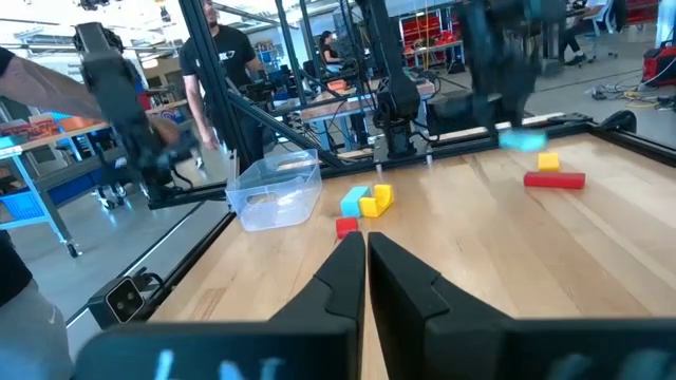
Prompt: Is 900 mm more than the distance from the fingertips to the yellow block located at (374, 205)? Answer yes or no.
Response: Yes

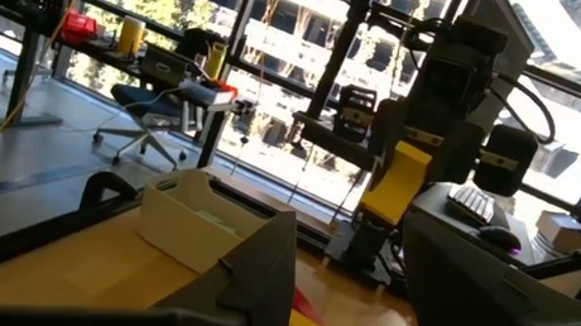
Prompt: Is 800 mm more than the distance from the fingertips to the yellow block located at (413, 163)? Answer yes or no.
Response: Yes

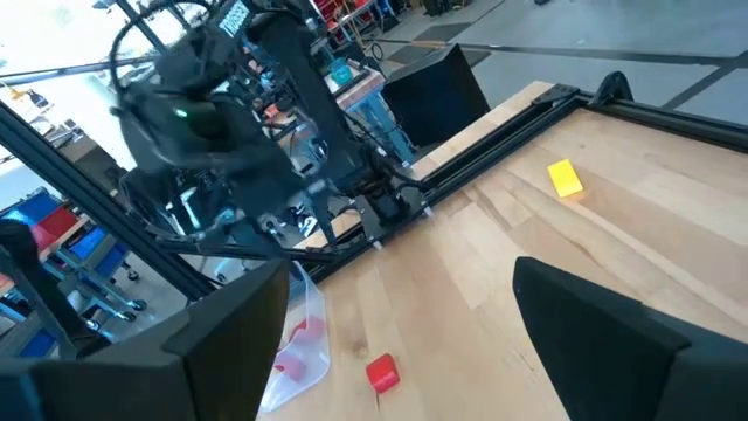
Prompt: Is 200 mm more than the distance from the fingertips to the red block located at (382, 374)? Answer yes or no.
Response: No

